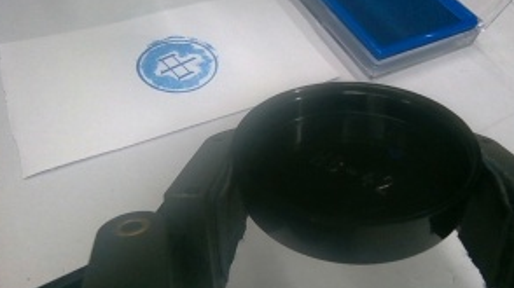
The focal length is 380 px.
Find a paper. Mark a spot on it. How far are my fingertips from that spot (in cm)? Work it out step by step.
Where the fingertips would meet: at (345, 175), depth: about 11.2 cm
Paper: at (111, 84), depth: about 18.1 cm
Ahead = object depth - fingertip depth = 18.1 - 11.2 = 6.9 cm
Right of the fingertips: about -10.7 cm
Down from the fingertips: about -3.8 cm
Straight-line distance = sqrt(ahead^2 + right^2 + down^2) = sqrt(6.9^2 + (-10.7)^2 + (-3.8)^2) = 13.3 cm
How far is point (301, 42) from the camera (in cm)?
22.0
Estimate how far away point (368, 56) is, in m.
0.21
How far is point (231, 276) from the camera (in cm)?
13.9
